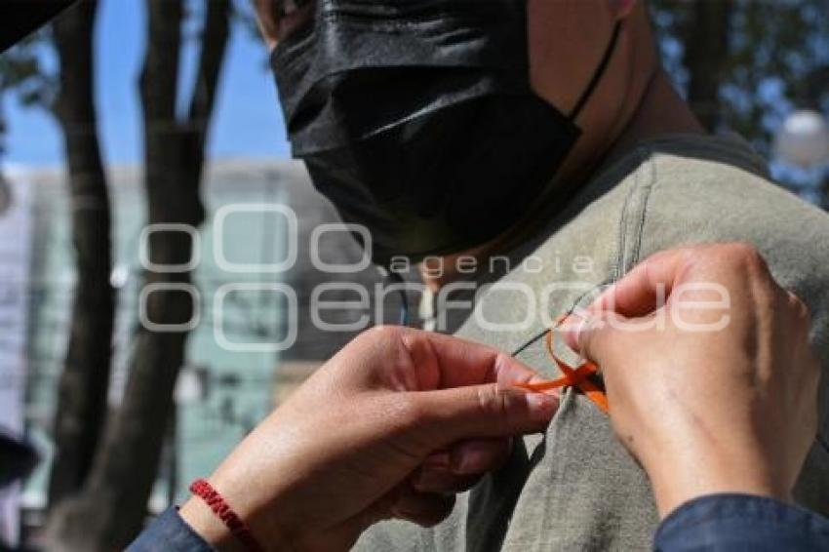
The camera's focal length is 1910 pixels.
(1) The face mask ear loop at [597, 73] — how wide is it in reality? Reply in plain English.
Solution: From the image, the width of the face mask ear loop at [597, 73] is estimated at 0.004m.
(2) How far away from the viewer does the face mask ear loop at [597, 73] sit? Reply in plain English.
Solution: Seen from the camera, the face mask ear loop at [597, 73] lies at a depth of 1.031m.
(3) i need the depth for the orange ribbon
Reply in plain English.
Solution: From the viewpoint of this photo, the orange ribbon is 0.816m away.
